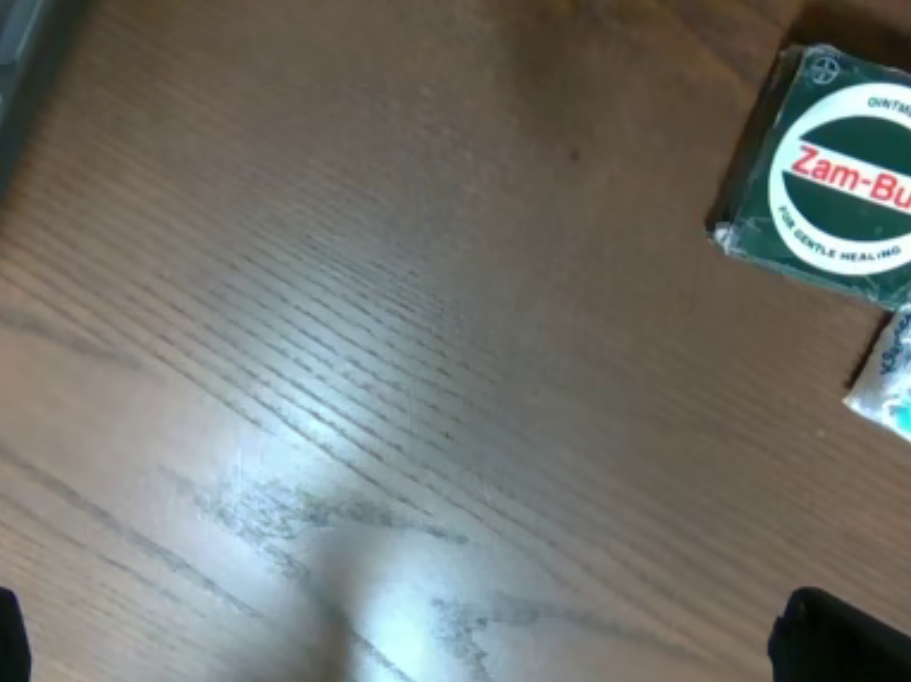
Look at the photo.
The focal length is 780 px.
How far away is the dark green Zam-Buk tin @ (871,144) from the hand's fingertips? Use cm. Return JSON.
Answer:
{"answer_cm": 21.6}
